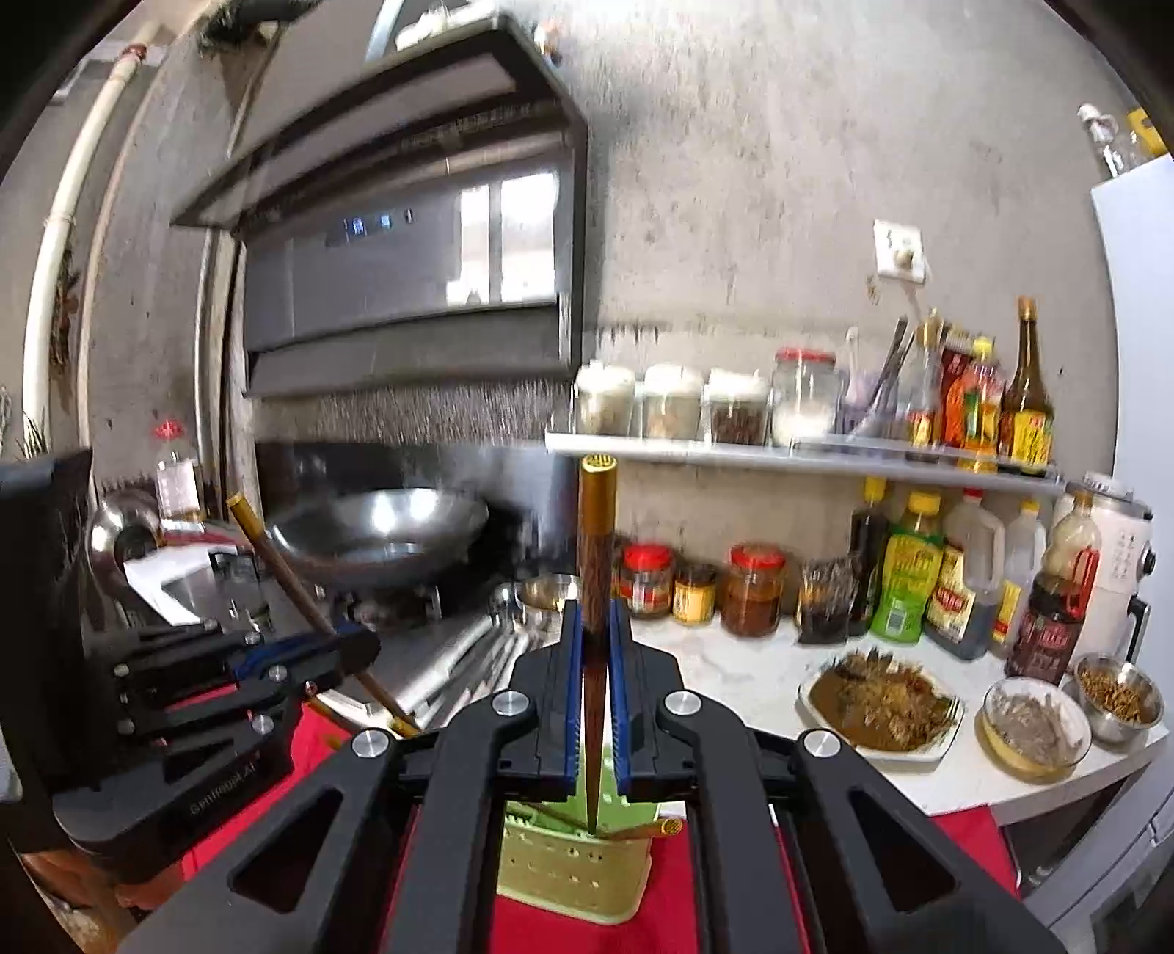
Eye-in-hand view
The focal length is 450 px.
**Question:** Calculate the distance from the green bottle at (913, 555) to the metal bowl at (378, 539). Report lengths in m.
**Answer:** Approximately 0.906 metres.

